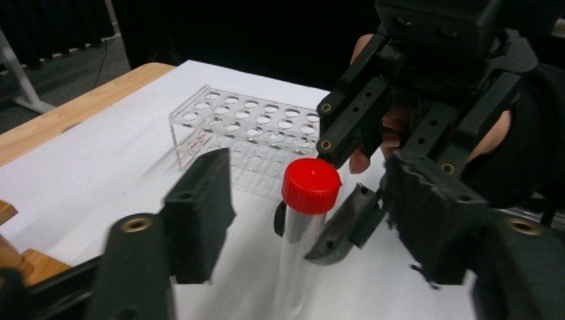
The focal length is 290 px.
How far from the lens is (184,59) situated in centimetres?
144.5

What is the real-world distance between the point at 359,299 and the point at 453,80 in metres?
0.18

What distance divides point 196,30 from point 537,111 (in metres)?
1.33

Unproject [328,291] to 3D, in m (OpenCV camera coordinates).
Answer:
(0.038, 0.108, 0.238)

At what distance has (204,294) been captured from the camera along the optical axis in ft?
0.76

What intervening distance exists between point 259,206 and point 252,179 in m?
0.04

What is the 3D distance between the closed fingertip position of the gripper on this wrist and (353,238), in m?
0.04

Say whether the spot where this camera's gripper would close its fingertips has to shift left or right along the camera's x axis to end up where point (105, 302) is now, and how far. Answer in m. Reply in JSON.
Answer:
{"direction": "left", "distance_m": 0.041}

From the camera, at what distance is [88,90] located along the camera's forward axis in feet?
5.46

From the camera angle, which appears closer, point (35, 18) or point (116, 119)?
point (116, 119)

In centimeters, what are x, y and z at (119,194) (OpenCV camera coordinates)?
(-17.2, 3.5, 30.4)

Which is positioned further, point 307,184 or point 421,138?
point 421,138

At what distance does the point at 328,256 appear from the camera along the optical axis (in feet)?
0.39

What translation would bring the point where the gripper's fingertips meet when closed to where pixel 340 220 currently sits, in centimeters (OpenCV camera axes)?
(1.5, 1.8, 0.8)

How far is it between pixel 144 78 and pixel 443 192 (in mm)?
592

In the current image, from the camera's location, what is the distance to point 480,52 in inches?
4.90

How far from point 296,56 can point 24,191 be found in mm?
892

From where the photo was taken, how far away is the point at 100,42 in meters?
2.20

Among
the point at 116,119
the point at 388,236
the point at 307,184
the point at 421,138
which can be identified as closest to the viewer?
the point at 307,184

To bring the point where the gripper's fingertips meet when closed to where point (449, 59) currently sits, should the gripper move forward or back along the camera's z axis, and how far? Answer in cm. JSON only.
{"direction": "forward", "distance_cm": 2.4}

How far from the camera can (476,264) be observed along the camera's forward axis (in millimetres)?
69

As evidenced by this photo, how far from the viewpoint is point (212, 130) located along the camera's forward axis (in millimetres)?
288

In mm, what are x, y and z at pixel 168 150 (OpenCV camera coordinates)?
(-144, -13, 365)

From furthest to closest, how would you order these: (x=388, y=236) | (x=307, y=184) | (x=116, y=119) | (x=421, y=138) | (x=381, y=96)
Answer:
1. (x=116, y=119)
2. (x=388, y=236)
3. (x=381, y=96)
4. (x=421, y=138)
5. (x=307, y=184)

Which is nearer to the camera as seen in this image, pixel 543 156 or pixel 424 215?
pixel 424 215

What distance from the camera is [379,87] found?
153 mm
